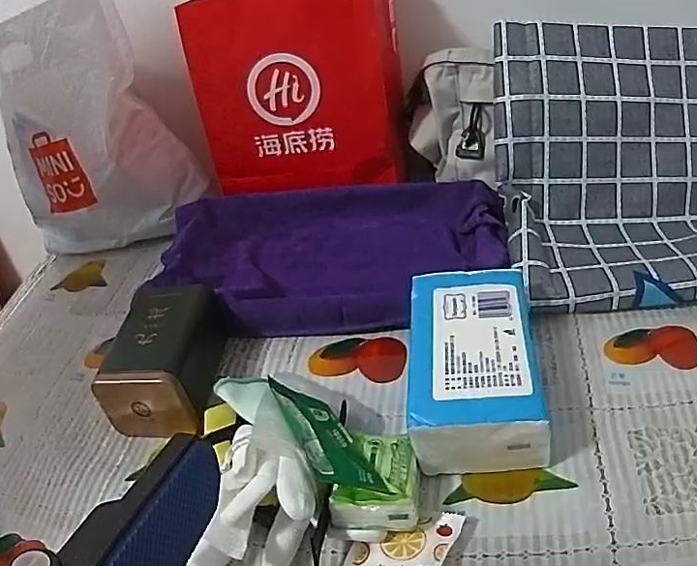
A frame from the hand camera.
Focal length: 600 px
[request] Which is closer to the camera if you compare the spot at 205,51 and the spot at 113,521?
[reply] Pretty sure it's the spot at 113,521.
[request] Let me know the depth of the spot at 338,238. Use cm.
[reply] I'd say 65 centimetres.
[request] Work out whether the spot at 142,192 or the spot at 256,423 is the more distant one.
[reply] The spot at 142,192, by depth.
[request] Work out how far the spot at 158,157 is from the camera's viewpoint. Use cm.
[reply] The spot at 158,157 sits about 68 centimetres away.
[request] How far does the camera sit from the spot at 681,285? Use cm.
[reply] Its depth is about 46 centimetres.
